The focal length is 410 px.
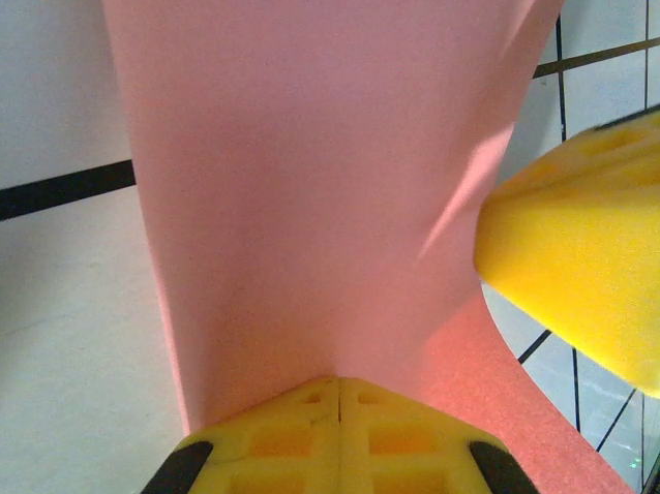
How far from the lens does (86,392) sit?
0.063 m

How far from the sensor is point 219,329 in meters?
0.073

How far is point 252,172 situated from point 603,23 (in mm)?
180

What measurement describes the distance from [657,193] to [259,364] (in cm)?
7.1

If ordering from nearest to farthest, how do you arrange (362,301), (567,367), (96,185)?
(96,185) < (362,301) < (567,367)

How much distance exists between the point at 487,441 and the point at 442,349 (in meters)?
0.054

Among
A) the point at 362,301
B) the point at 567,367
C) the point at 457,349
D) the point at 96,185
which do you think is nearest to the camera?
the point at 96,185

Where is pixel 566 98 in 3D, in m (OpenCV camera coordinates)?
(0.091, -0.057, 0.156)

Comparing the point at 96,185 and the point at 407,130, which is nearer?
the point at 96,185

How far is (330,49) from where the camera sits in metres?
0.079

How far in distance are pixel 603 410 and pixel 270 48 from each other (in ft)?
0.831

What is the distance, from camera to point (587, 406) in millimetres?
205

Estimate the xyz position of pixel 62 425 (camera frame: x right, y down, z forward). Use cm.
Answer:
(-4.1, 2.7, 6.1)

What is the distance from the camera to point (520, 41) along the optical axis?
130 mm

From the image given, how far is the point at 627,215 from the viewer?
2.31 inches

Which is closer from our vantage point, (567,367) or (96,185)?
(96,185)

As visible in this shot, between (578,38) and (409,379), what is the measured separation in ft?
0.482

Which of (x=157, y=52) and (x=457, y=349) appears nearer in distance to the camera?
(x=157, y=52)

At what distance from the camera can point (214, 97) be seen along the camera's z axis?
66 millimetres

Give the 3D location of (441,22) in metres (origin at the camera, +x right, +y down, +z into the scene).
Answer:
(0.027, -0.055, 0.100)

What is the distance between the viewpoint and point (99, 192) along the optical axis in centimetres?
6.1

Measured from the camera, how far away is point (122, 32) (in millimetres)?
60

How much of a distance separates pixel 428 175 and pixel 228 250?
0.057 meters
